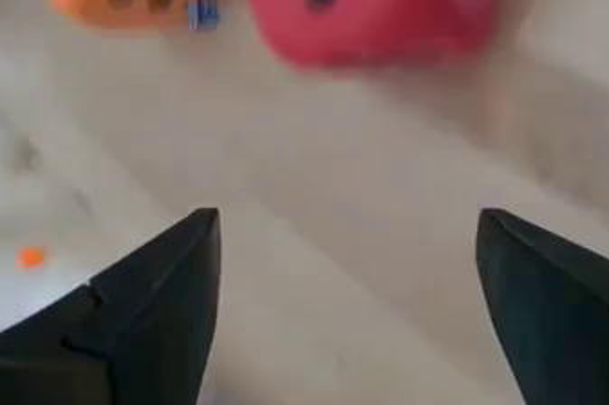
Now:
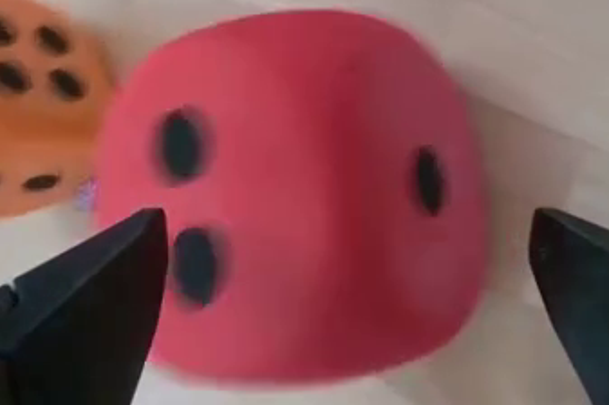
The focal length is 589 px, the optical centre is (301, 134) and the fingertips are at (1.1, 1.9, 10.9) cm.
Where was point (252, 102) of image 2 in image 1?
out of view
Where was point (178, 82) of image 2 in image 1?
out of view
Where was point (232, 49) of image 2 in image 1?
out of view
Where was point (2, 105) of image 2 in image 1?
out of view
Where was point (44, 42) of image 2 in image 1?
out of view
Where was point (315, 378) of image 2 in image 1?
[389, 58]
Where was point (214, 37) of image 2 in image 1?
out of view
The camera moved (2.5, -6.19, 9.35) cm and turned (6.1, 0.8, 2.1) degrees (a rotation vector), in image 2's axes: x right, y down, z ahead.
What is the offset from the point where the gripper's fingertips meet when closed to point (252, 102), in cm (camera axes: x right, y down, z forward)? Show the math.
Match in image 1: out of view, so can't triangulate
Depth ≈ 12.3 cm
Right of the camera = (x - centre x) × depth / focal length = (252 - 301) × 12.3 / 589 = -1.0 cm
Down from the camera = (y - centre y) × depth / focal length = (102 - 134) × 12.3 / 589 = -0.7 cm
From the fingertips = (right, down, depth) - fingertips = (-1.0, -0.7, 12.3) - (1.1, 1.9, 10.9) = (-2.1, -2.6, 1.4) cm
Between the fingers? no
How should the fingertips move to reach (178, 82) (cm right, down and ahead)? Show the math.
Match in image 1: out of view, so can't triangulate
Depth ≈ 13.6 cm
Right of the camera = (x - centre x) × depth / focal length = (178 - 301) × 13.6 / 589 = -2.8 cm
Down from the camera = (y - centre y) × depth / focal length = (82 - 134) × 13.6 / 589 = -1.2 cm
From the fingertips = (right, down, depth) - fingertips = (-2.8, -1.2, 13.6) - (1.1, 1.9, 10.9) = (-3.9, -3.1, 2.7) cm
Between the fingers? no
